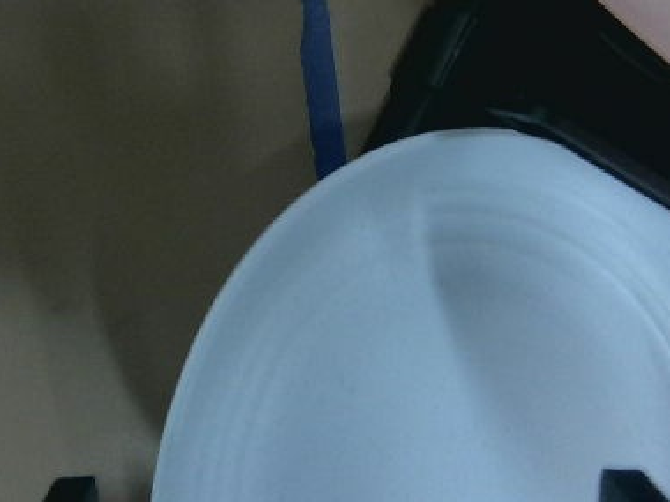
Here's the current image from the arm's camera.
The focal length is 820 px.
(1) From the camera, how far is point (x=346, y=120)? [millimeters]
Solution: Point (x=346, y=120) has a depth from the camera of 236mm.
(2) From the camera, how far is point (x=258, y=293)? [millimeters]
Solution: Point (x=258, y=293) has a depth from the camera of 200mm.
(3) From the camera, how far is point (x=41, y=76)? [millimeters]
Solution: Point (x=41, y=76) has a depth from the camera of 207mm.
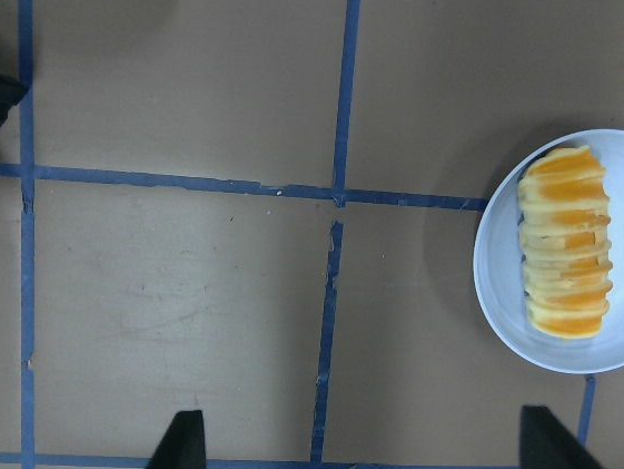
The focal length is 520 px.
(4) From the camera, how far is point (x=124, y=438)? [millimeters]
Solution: Point (x=124, y=438) has a depth from the camera of 436mm.
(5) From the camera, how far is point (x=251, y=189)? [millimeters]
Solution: Point (x=251, y=189) has a depth from the camera of 410mm.
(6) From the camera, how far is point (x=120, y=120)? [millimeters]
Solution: Point (x=120, y=120) has a depth from the camera of 394mm.
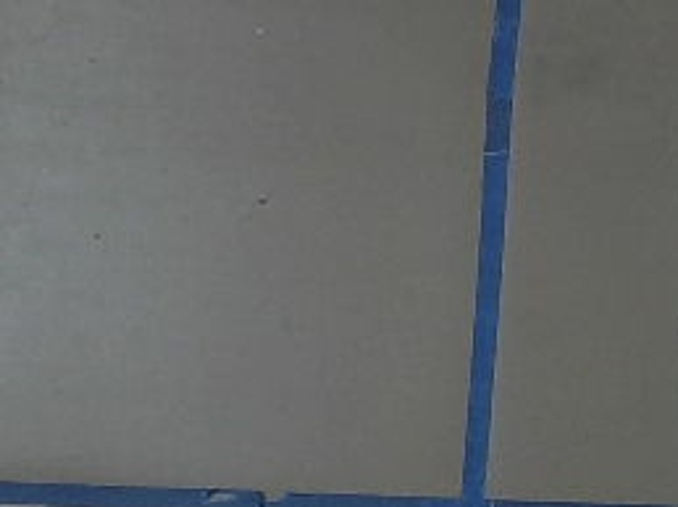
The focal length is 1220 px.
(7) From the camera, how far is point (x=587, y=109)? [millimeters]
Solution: Point (x=587, y=109) has a depth from the camera of 483mm.
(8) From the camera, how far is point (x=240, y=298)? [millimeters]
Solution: Point (x=240, y=298) has a depth from the camera of 512mm.
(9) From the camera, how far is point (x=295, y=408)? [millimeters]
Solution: Point (x=295, y=408) has a depth from the camera of 522mm.
